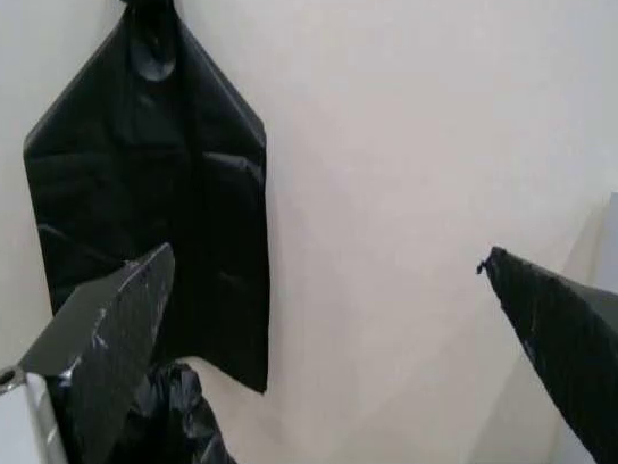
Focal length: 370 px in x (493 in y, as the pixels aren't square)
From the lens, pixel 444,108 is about 483 mm away.
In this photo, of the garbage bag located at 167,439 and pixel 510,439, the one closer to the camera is the garbage bag located at 167,439.
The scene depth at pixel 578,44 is 478 mm.
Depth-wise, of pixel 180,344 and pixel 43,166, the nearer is pixel 43,166.
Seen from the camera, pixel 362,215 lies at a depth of 502 mm.
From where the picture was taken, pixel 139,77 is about 435 mm away.
